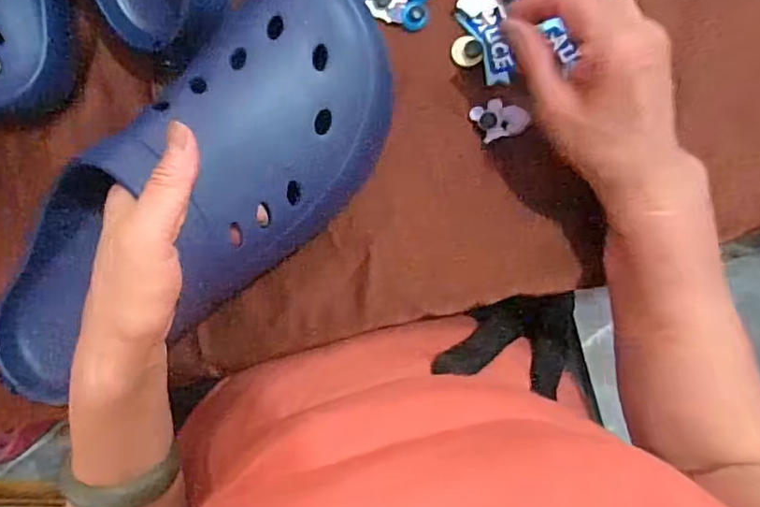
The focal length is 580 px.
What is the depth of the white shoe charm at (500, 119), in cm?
37.4
